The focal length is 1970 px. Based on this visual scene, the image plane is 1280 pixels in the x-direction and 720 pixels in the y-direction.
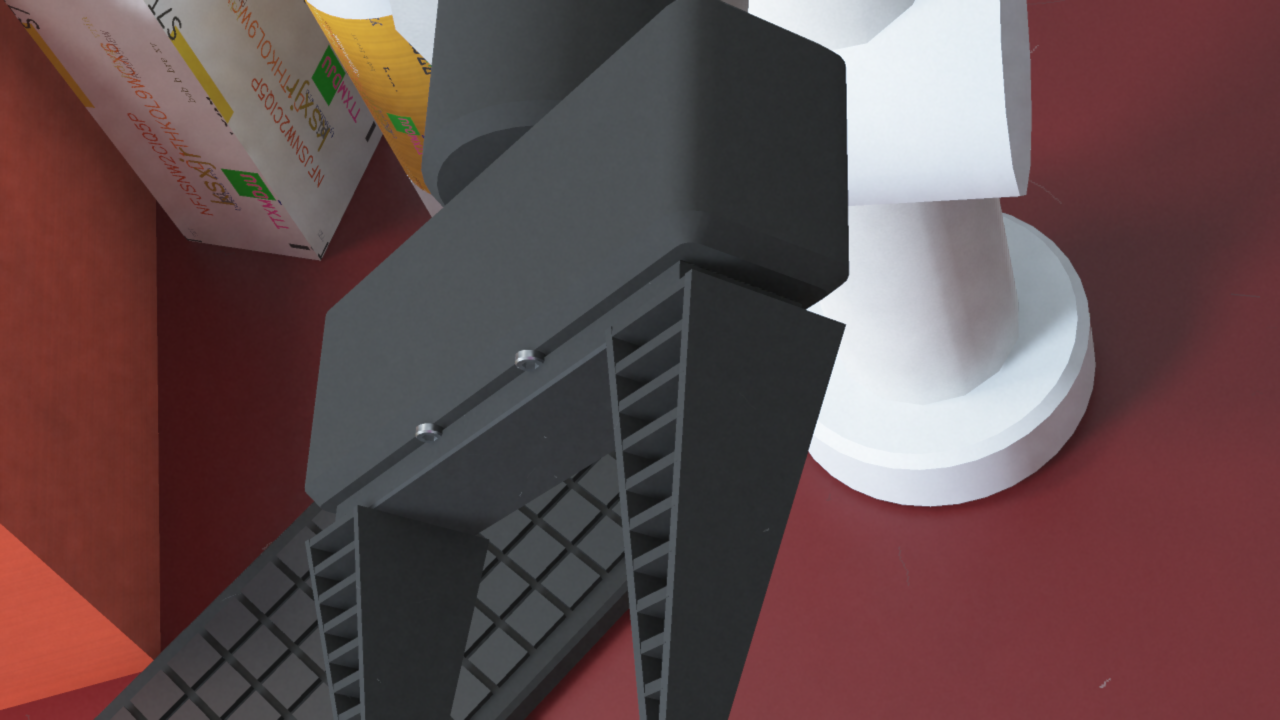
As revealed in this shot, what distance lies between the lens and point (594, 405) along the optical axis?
0.308 meters

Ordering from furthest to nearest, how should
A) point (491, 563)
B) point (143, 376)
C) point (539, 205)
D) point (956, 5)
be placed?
point (143, 376), point (491, 563), point (956, 5), point (539, 205)

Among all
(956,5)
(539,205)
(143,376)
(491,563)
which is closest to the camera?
(539,205)

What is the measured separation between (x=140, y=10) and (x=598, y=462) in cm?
23.9

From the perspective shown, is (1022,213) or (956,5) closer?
(956,5)

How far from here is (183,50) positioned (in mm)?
747

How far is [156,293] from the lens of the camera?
2.858 ft

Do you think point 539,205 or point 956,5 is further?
point 956,5

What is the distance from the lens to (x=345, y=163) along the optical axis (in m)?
0.862

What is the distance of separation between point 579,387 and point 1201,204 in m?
0.507

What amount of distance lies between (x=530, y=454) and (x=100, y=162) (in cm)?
57.4

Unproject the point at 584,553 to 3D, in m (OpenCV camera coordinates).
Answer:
(-0.020, 0.071, 0.723)

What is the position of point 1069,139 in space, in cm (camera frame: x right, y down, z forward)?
(17.2, -8.8, 78.6)

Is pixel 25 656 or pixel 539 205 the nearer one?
pixel 539 205

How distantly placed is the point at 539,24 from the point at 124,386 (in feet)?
1.695

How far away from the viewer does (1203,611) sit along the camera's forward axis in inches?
26.19

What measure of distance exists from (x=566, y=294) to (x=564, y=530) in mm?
441

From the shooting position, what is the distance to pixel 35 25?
30.05 inches

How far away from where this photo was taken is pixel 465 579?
0.355 m

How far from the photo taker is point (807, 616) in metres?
0.703

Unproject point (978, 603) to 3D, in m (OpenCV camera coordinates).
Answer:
(0.118, 0.085, 0.688)

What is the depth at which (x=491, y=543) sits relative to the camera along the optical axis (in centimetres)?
73.7

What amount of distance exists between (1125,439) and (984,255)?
10.7 centimetres
